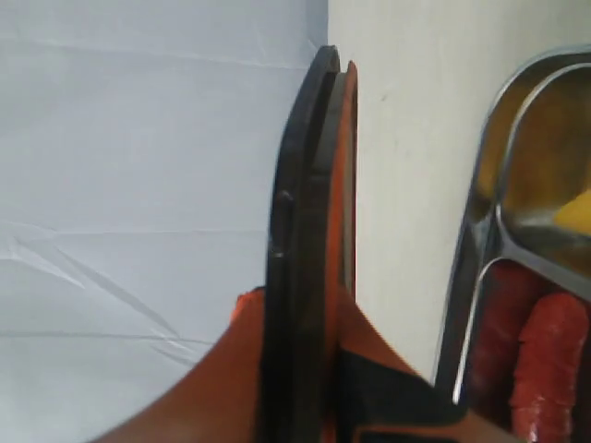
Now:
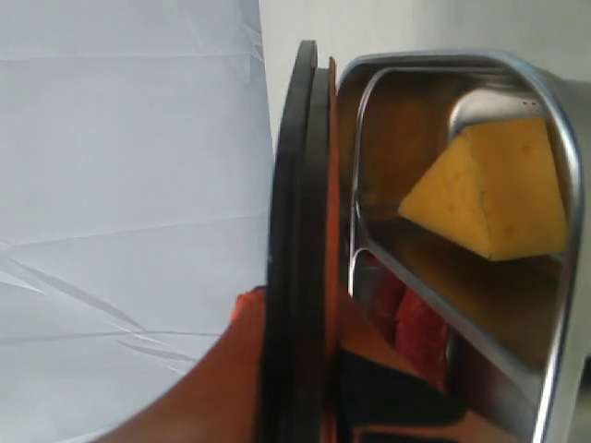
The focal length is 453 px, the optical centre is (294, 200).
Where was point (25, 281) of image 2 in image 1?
[65, 272]
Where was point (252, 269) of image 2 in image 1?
hidden
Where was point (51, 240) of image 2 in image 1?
[97, 233]
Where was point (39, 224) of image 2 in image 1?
[87, 216]
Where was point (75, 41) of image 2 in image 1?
[144, 38]
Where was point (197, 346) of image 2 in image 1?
hidden
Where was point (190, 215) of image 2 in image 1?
[237, 223]
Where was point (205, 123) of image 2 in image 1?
[261, 132]
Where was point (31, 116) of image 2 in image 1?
[93, 107]
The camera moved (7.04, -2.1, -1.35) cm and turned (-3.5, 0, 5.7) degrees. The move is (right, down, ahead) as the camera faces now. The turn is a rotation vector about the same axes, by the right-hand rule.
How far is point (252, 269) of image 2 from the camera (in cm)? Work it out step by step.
Same point in image 1: hidden, so can't triangulate
Depth by eye ≈ 68.1 cm
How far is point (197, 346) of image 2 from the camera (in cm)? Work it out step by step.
Same point in image 1: hidden, so can't triangulate
Depth by eye ≈ 65.6 cm
